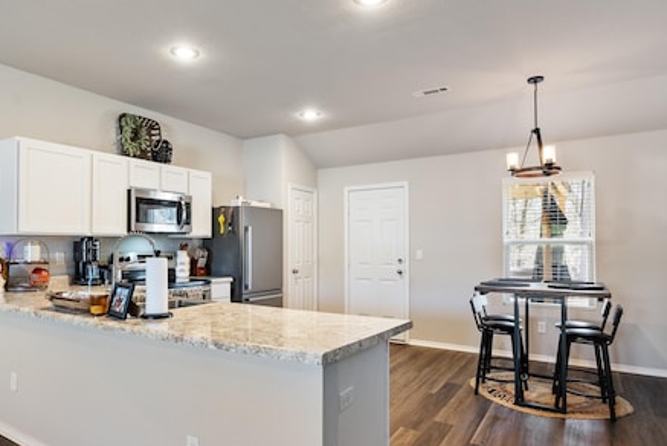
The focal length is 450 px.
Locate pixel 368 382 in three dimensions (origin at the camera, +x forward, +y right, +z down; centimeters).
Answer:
(201, 15, 72)

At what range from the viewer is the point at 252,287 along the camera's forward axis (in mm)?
4880

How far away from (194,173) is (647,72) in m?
4.10

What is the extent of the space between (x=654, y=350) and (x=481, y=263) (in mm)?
1798

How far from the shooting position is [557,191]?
5.21 metres

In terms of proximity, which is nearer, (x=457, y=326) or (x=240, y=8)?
(x=240, y=8)

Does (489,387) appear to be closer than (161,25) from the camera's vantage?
No

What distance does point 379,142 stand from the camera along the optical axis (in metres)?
5.68

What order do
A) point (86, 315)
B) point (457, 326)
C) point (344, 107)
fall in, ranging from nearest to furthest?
point (86, 315)
point (344, 107)
point (457, 326)

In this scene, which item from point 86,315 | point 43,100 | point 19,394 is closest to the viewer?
point 86,315

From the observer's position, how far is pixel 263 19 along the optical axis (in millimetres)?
2835

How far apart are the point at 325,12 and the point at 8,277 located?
297cm

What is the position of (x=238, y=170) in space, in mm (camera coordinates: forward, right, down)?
(5771, -1240, -671)

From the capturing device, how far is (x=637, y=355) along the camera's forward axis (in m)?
4.81

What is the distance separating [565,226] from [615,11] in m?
2.70

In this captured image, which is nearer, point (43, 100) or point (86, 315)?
point (86, 315)

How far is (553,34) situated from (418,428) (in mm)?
2795

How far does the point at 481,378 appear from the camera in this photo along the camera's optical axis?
167 inches

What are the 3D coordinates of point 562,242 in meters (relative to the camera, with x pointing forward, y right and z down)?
(5.14, 2.45, 0.22)

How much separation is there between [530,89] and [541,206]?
5.01 ft

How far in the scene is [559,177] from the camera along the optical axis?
5.21 meters

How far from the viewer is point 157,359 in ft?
6.54

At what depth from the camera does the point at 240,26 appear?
2917mm
